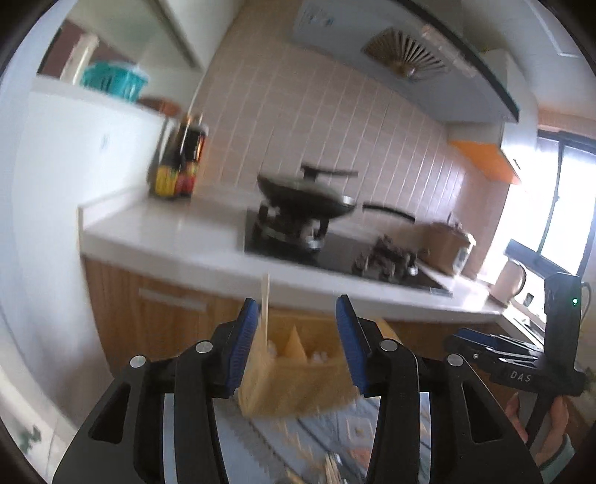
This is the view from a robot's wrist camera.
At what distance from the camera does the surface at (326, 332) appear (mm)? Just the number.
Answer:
292
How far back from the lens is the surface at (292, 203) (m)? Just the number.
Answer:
0.597
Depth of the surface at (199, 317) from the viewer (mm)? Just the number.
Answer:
421
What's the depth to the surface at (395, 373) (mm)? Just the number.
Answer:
63
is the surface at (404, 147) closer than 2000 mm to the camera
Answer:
yes
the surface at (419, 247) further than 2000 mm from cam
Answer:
no
